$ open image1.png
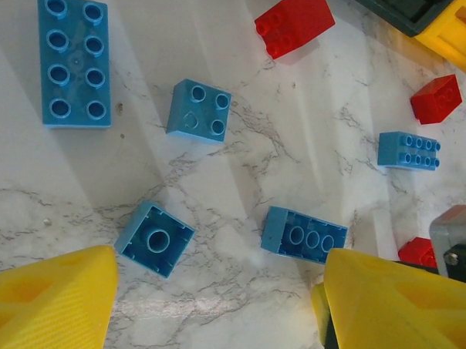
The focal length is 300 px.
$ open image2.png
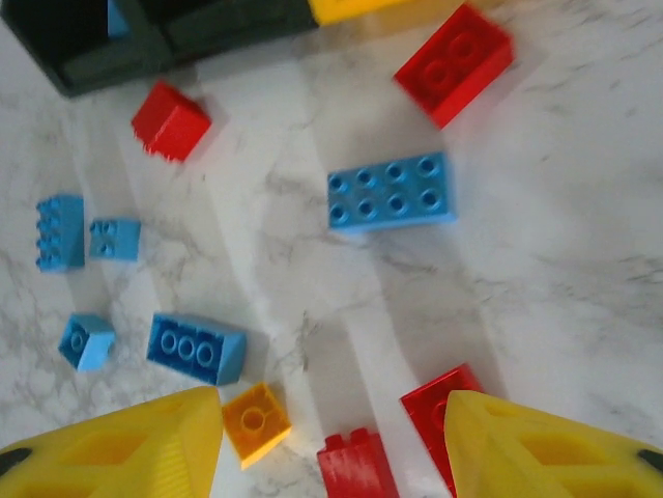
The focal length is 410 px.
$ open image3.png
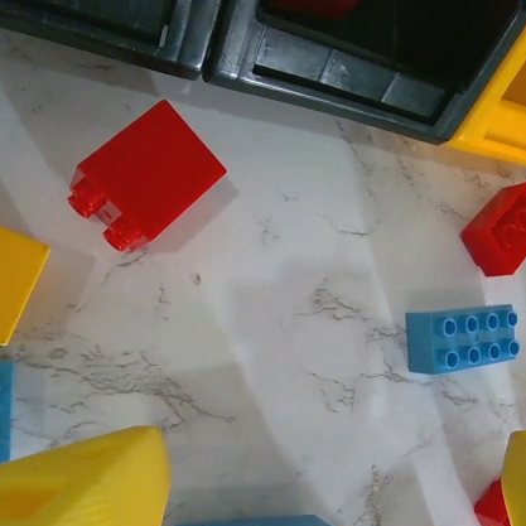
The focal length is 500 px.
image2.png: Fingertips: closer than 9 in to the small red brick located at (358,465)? Yep.
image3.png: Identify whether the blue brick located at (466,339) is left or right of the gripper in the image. Right.
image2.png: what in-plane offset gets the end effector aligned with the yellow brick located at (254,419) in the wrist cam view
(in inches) Left: 1.8 in, down: 4.2 in.
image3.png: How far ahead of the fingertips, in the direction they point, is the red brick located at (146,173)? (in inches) About 3.6 in.
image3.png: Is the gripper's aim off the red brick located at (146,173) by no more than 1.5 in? Nope.
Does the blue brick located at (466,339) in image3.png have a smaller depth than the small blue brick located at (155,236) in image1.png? Nope.
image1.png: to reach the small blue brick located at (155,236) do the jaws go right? Nope.
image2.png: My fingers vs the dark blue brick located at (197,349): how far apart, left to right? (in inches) Left: 3.3 in.
